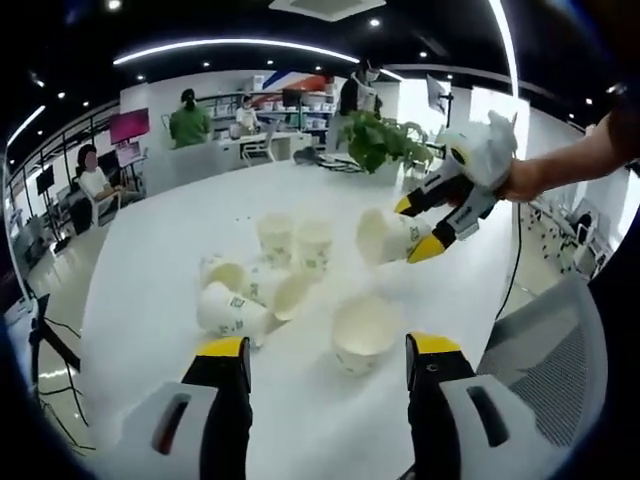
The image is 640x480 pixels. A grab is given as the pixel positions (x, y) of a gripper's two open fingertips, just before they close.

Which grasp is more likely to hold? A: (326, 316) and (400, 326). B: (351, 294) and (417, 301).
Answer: A

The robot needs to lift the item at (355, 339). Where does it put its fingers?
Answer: [[322, 325], [399, 346]]

